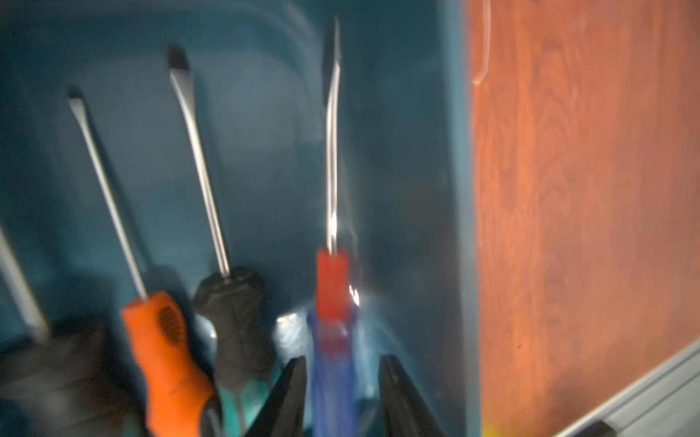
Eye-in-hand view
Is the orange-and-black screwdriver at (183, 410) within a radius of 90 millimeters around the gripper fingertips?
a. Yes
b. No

a. Yes

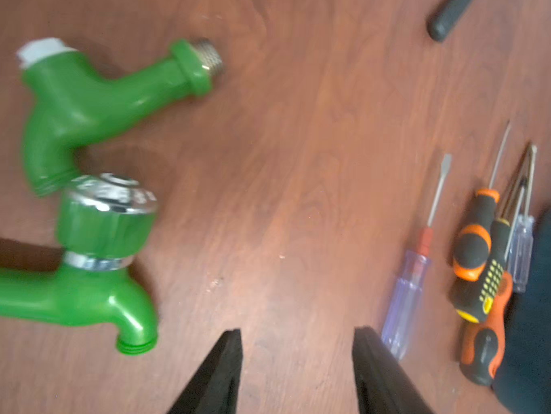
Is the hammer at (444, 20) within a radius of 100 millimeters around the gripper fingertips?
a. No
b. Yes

a. No

